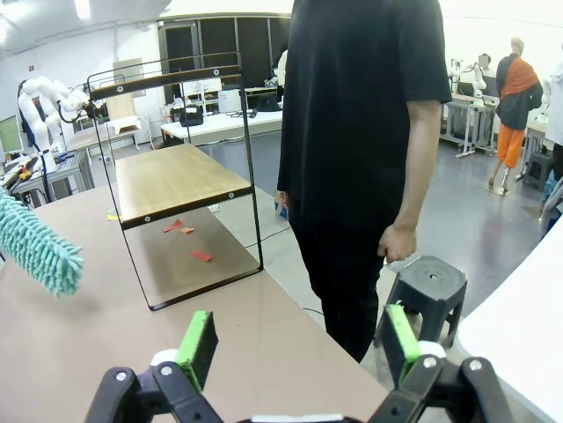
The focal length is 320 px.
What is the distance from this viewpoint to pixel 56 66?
168.54 inches

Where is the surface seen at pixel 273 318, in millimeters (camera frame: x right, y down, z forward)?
(-13, 145, 452)

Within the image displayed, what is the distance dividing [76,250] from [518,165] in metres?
4.730

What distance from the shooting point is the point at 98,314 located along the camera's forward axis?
0.464m

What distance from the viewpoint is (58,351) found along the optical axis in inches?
15.05

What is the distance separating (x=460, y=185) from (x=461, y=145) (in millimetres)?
1755

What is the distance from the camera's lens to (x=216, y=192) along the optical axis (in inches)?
18.38

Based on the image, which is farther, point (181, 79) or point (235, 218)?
point (235, 218)

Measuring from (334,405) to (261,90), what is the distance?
23.142 ft

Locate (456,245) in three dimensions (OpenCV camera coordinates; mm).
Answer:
(1257, 182, 2044)

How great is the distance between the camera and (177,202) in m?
0.443

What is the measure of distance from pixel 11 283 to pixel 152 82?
1.964 ft

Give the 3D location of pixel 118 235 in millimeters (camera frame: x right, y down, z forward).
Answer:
(-403, 38, 708)

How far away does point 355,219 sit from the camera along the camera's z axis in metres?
0.681

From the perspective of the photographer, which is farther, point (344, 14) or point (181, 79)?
point (344, 14)

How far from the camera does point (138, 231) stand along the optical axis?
72.4 cm

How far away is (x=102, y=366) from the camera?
1.203 feet

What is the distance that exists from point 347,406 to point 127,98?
2443 mm

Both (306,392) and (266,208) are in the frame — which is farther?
(266,208)

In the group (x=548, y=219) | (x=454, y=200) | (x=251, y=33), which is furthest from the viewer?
(x=251, y=33)

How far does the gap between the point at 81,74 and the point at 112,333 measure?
6.215 m

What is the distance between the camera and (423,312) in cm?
109.4

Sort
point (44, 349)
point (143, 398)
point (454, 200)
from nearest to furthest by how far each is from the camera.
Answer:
point (143, 398) < point (44, 349) < point (454, 200)
